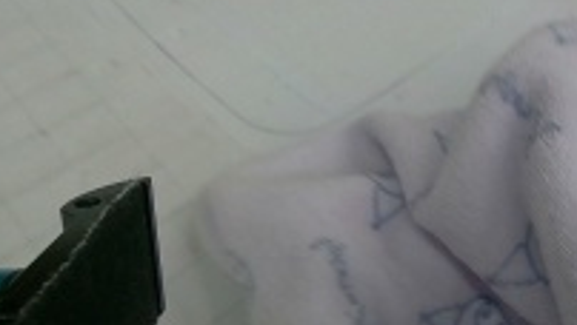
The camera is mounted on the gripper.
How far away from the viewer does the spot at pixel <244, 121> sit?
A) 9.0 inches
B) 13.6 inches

A) 9.0 inches

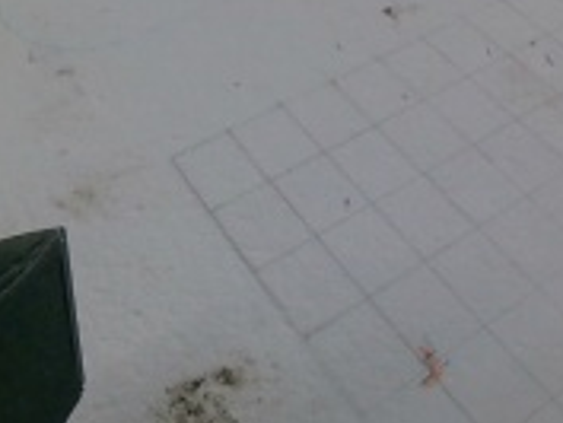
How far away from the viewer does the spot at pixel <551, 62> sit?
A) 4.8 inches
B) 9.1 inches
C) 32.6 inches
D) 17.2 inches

B) 9.1 inches

